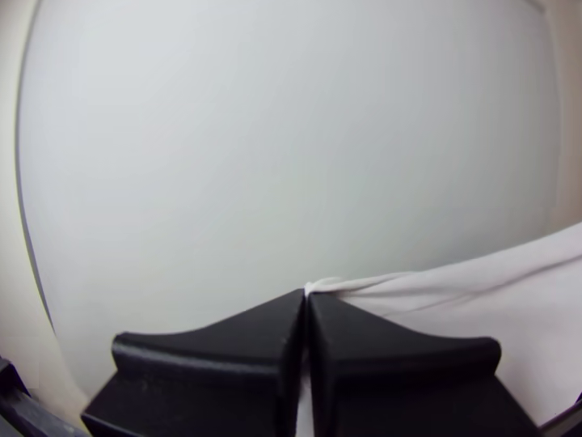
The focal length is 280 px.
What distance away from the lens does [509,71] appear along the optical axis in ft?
1.449

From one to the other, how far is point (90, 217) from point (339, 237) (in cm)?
57.4

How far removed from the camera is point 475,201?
20.54 inches

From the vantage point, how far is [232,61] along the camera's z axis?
0.463m

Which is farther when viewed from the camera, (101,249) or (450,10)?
(101,249)

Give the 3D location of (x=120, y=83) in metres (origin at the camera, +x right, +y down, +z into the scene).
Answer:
(-0.372, -0.290, 0.471)

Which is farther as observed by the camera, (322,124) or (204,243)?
(204,243)

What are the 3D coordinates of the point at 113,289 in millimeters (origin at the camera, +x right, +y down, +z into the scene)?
(-448, 175, 584)

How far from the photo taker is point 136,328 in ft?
1.995

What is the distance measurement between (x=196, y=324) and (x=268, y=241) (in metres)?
0.280

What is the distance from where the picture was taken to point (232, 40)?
45.2cm

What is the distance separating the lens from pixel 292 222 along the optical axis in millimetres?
539

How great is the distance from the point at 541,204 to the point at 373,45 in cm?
59.4

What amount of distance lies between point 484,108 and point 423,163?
0.210m

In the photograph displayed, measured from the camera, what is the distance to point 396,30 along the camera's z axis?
43.3cm

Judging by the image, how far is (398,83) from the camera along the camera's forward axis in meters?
0.464

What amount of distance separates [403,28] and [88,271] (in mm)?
913

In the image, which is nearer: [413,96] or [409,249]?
[413,96]

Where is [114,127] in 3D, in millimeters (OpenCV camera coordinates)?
(-384, -197, 494)

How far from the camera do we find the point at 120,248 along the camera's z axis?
56.0 centimetres

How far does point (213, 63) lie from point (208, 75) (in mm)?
27
